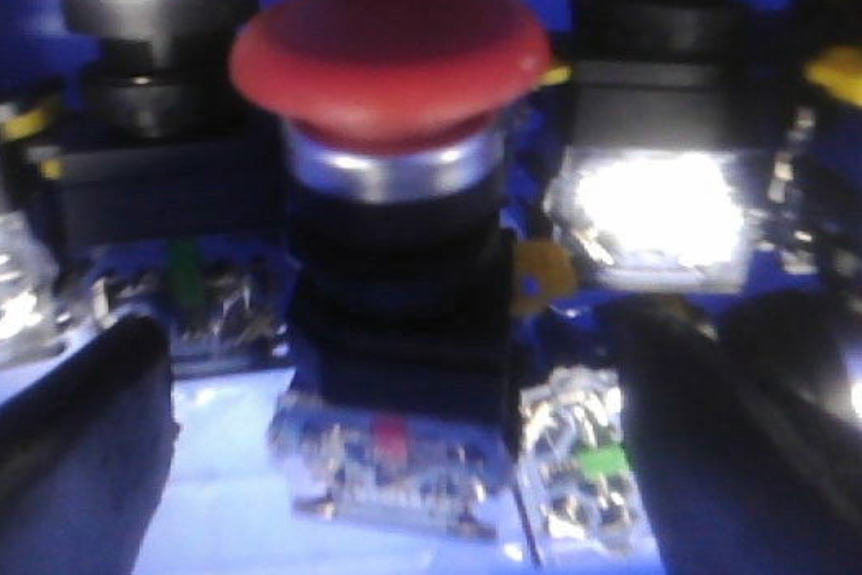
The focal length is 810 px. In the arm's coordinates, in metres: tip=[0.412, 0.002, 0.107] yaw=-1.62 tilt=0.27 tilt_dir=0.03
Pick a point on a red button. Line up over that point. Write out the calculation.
Red button: at (386, 63)
Going straight down, the gripper lands at: (387, 417)
Error right in the image ≈ -0.001 m
Error up in the image ≈ 0.049 m
Image right, in the arm's axes = (cos(yaw), sin(yaw)) = (cos(-1.62), sin(-1.62)) = (-0.049, -0.999)
Image up, in the arm's axes = (-sin(yaw), cos(yaw)) = (0.999, -0.049)
Move = error right · image right + error up · image up = -0.001 · (-0.049, -0.999) + 0.049 · (0.999, -0.049) = (0.049, -0.001) m
Goal = tip + move = (0.412, 0.002) + (0.049, -0.001) = (0.461, 0.001) m
Length of the move = √(0.049² + (-0.001)²) = 0.049 m
Lined up before the move (within 0.02 m)? 0.049 ≥ 0.02, so no
